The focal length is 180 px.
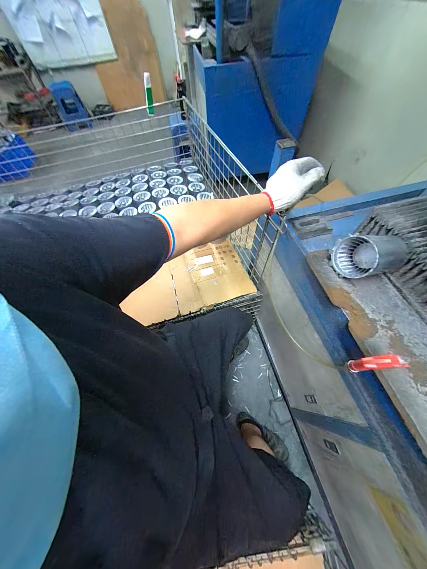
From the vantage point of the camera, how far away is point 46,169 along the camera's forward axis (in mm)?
987

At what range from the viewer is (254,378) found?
1065 millimetres

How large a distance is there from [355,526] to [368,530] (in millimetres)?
77

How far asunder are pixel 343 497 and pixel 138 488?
81.1cm

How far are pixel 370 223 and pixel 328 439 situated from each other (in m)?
0.684

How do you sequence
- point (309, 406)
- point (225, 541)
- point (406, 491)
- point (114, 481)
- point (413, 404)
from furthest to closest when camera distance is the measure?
point (309, 406), point (225, 541), point (406, 491), point (413, 404), point (114, 481)

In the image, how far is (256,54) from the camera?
1.188m

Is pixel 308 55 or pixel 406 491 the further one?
pixel 308 55

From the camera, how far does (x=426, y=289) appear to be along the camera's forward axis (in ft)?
1.280

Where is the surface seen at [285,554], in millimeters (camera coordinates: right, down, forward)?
(176, 664, 448)

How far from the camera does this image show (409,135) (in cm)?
122.2

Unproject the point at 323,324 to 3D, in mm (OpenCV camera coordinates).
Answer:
(293, 105, 484)

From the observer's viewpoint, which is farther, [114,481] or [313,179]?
[313,179]

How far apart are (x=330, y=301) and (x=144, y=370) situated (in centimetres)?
41.3

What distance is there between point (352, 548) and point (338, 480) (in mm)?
194

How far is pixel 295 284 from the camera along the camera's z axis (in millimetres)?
588

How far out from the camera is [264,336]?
1.030 m

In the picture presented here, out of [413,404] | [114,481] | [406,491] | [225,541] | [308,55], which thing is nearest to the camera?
[114,481]

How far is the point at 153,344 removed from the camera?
0.366 m

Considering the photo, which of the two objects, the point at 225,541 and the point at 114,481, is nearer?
the point at 114,481

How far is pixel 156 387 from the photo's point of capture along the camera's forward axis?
0.310m

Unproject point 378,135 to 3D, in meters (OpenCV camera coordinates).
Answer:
(1.212, -1.096, 1.338)
